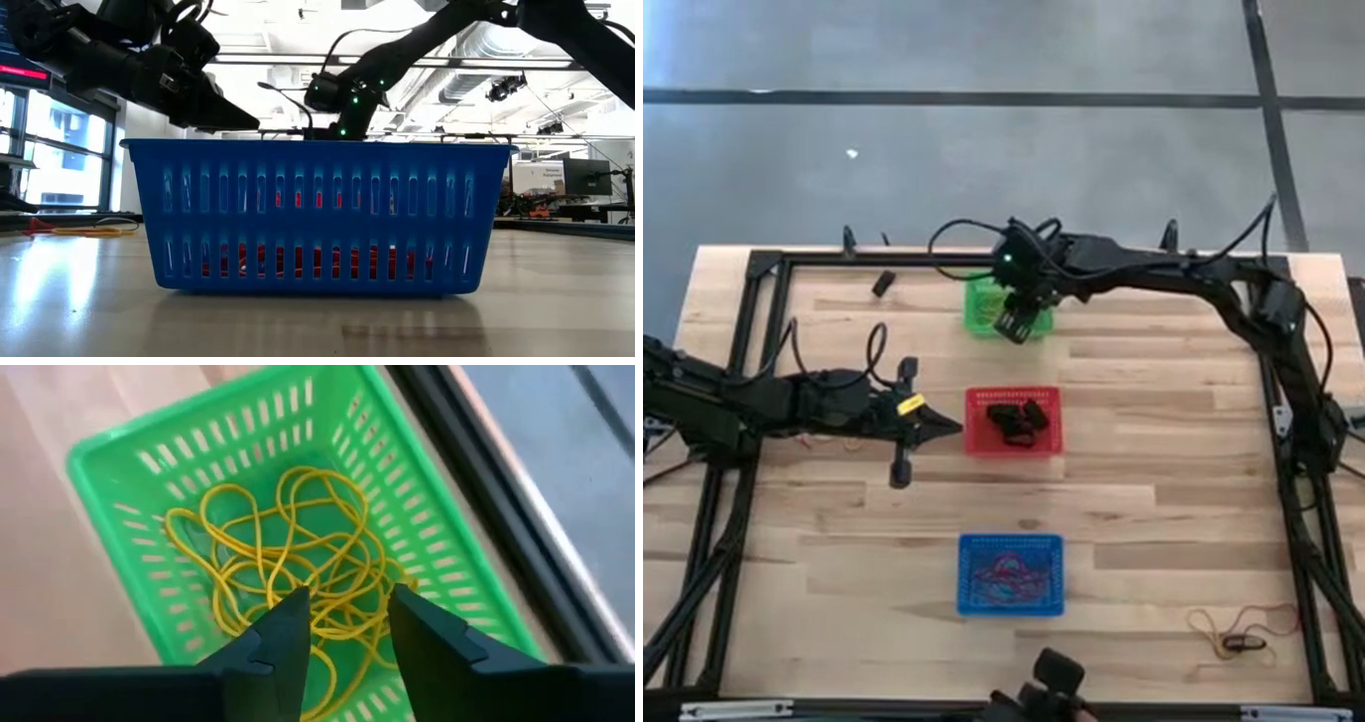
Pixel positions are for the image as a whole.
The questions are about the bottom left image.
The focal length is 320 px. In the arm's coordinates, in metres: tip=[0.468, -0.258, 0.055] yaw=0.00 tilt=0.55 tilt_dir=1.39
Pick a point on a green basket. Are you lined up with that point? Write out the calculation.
Green basket: at (109, 459)
Where the gripper would land: (334, 599)
Gap right in the picture ≈ -0.084 m
Gap up in the picture ≈ 0.046 m
Picture right, in the arm's axes = (cos(yaw), sin(yaw)) = (cos(0.00), sin(0.00)) = (1.000, 0.000)
Picture up, in the arm's axes = (-sin(yaw), cos(yaw)) = (0.000, 1.000)
Move = gap right × picture right + gap up × picture up = -0.084 × (1.000, 0.000) + 0.046 × (0.000, 1.000) = (-0.084, 0.046) m
New position = tip + move = (0.468, -0.258) + (-0.084, 0.046) = (0.384, -0.212) m
Length of the move = √((-0.084)² + 0.046²) = 0.096 m
Lined up (within 0.02 m)? 0.096 ≥ 0.02, so no
